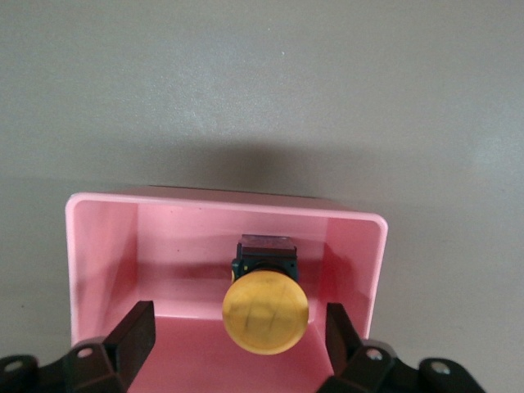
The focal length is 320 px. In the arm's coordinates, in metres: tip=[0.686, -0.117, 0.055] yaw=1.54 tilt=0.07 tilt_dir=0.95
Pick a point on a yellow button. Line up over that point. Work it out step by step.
Yellow button: at (264, 307)
Where the gripper would land: (243, 313)
Offset right in the image ≈ 0.010 m
Offset up in the image ≈ 0.015 m
Image right, in the arm's axes = (cos(yaw), sin(yaw)) = (cos(1.54), sin(1.54)) = (0.031, 1.000)
Image up, in the arm's axes = (-sin(yaw), cos(yaw)) = (-1.000, 0.031)
Move = offset right × image right + offset up × image up = 0.010 × (0.031, 1.000) + 0.015 × (-1.000, 0.031) = (-0.015, 0.010) m
New position = tip + move = (0.686, -0.117) + (-0.015, 0.010) = (0.671, -0.107) m
Length of the move = √((-0.015)² + 0.010²) = 0.018 m
Lined up before the move (within 0.02 m)? 0.018 < 0.02, so yes
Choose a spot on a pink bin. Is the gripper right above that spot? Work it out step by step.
Pink bin: at (159, 245)
Where the gripper would land: (243, 313)
Offset right in the image ≈ -0.056 m
Offset up in the image ≈ 0.020 m
Image right, in the arm's axes = (cos(yaw), sin(yaw)) = (cos(1.54), sin(1.54)) = (0.031, 1.000)
Image up, in the arm's axes = (-sin(yaw), cos(yaw)) = (-1.000, 0.031)
Move = offset right × image right + offset up × image up = -0.056 × (0.031, 1.000) + 0.020 × (-1.000, 0.031) = (-0.022, -0.055) m
New position = tip + move = (0.686, -0.117) + (-0.022, -0.055) = (0.664, -0.172) m
Length of the move = √((-0.022)² + (-0.055)²) = 0.059 m
Lined up (within 0.02 m)? 0.059 ≥ 0.02, so no
